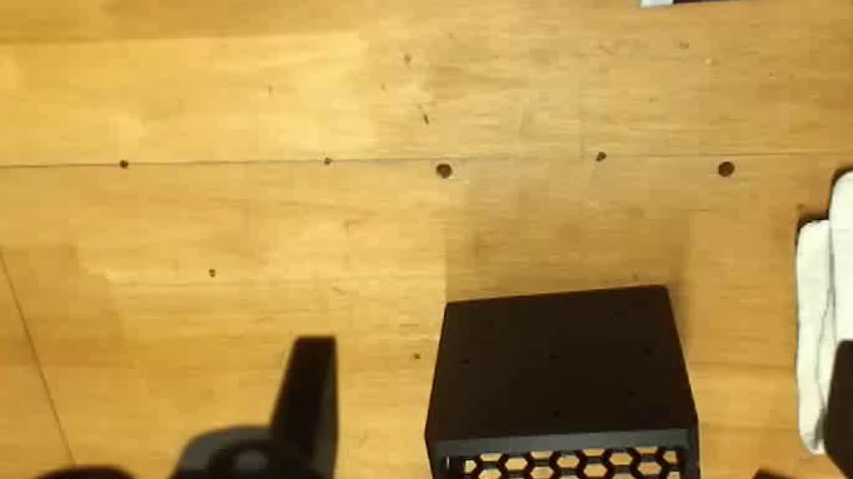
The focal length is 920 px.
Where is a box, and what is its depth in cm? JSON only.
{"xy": [563, 369], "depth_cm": 49.7}
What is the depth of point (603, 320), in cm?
53.5
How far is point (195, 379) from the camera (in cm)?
64.1
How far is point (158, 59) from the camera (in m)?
0.530
